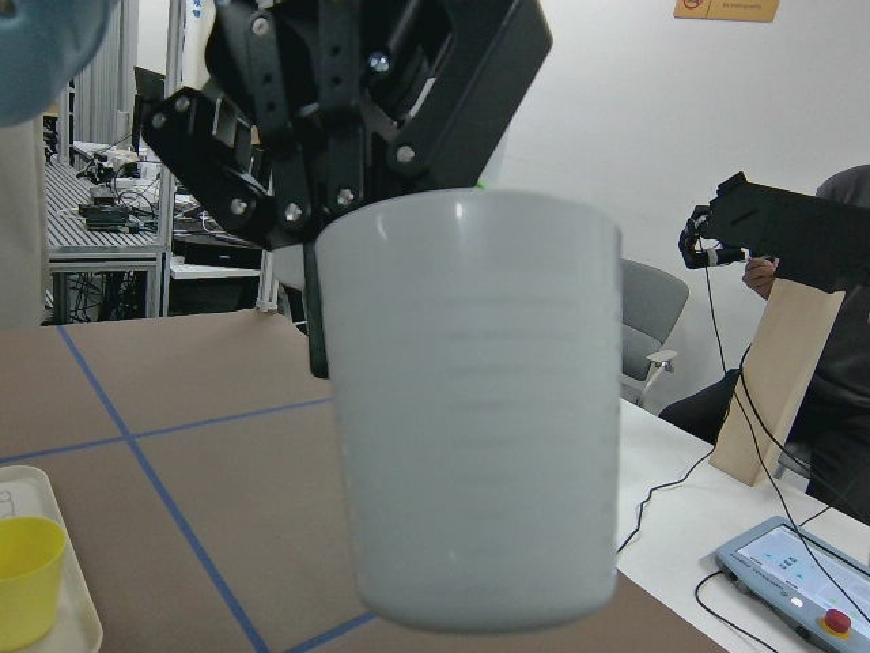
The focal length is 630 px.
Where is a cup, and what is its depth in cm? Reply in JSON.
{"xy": [472, 305], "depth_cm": 12.4}
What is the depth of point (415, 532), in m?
0.128
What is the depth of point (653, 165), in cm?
270.6
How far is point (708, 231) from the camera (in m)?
1.255
